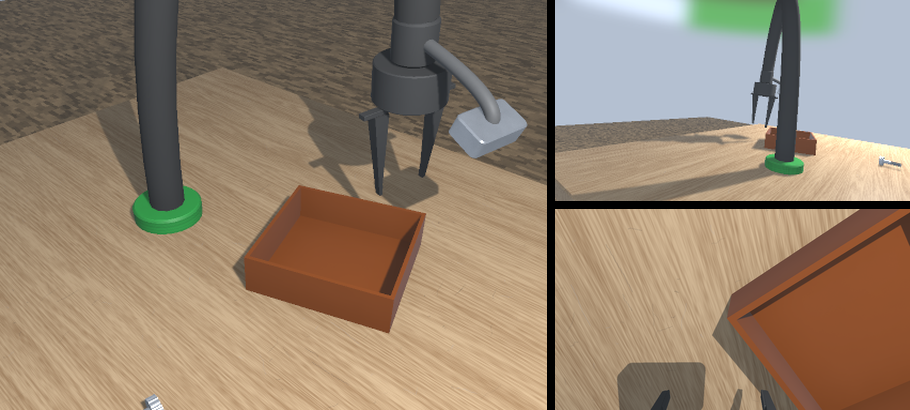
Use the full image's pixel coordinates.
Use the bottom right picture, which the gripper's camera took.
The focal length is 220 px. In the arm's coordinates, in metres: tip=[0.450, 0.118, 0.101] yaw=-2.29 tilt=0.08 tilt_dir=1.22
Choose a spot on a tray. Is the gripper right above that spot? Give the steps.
Tray: at (837, 316)
Where the gripper would land: (723, 351)
Gap right in the picture ≈ 0.093 m
Gap up in the picture ≈ 0.041 m
Picture right, in the arm's axes = (cos(yaw), sin(yaw)) = (cos(-2.29), sin(-2.29)) = (-0.659, -0.752)
Picture up, in the arm's axes = (-sin(yaw), cos(yaw)) = (0.752, -0.659)
Move = gap right · picture right + gap up · picture up = 0.093 · (-0.659, -0.752) + 0.041 · (0.752, -0.659) = (-0.030, -0.097) m
Target = tip + move = (0.450, 0.118) + (-0.030, -0.097) = (0.420, 0.021) m
Distance to move = √((-0.030)² + (-0.097)²) = 0.102 m
Lined up (within 0.02 m)? 0.102 ≥ 0.02, so no
